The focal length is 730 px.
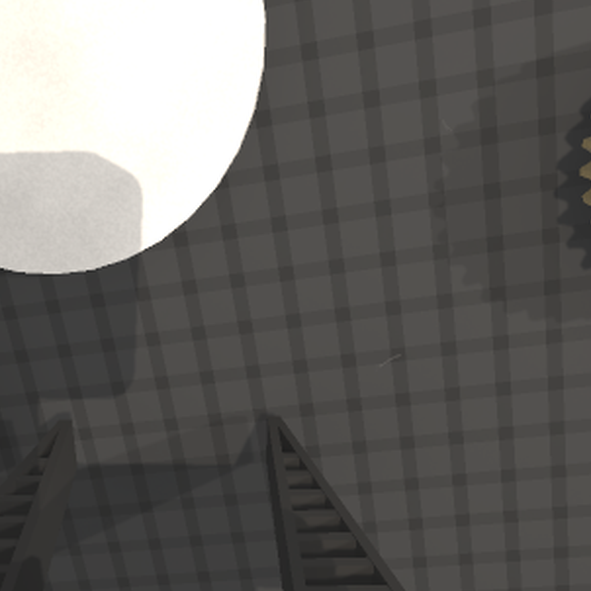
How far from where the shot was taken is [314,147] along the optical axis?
151 millimetres

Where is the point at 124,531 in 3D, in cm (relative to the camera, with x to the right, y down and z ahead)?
(-4.3, 5.9, 17.6)

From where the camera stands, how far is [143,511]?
174 millimetres

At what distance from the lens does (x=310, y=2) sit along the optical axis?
0.472 ft

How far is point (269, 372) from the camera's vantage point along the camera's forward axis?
16.3cm

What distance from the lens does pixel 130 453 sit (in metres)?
0.170

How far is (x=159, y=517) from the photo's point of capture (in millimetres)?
174

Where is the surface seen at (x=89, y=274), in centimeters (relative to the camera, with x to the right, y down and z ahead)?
(-4.6, -0.5, 15.9)

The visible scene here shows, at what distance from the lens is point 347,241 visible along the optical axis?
0.155 meters

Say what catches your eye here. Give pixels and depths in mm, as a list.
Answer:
- coaster (32, 24): 142 mm

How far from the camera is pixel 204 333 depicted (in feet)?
0.530
